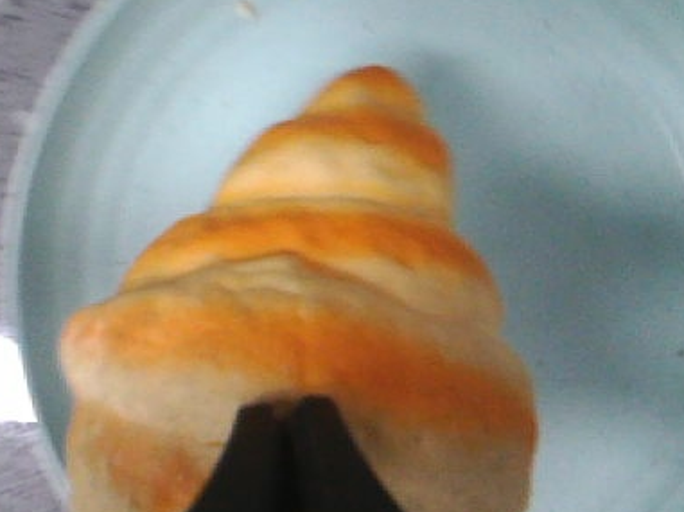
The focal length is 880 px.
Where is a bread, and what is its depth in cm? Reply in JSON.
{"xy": [324, 277], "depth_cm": 12.9}
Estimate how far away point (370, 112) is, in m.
0.157
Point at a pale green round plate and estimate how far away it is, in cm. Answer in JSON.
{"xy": [643, 200], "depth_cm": 23.8}
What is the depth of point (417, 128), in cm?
15.8
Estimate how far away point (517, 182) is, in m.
0.237
